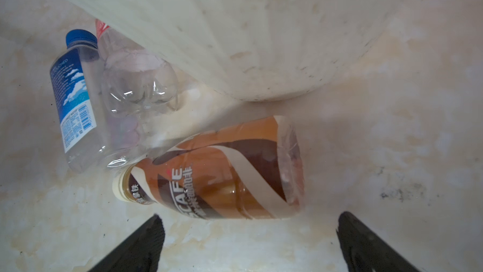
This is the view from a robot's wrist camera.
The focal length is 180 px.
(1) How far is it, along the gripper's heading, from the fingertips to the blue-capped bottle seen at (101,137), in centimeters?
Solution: About 7.0 cm, forward only.
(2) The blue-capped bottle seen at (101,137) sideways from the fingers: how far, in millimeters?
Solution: My estimate is 125 mm left.
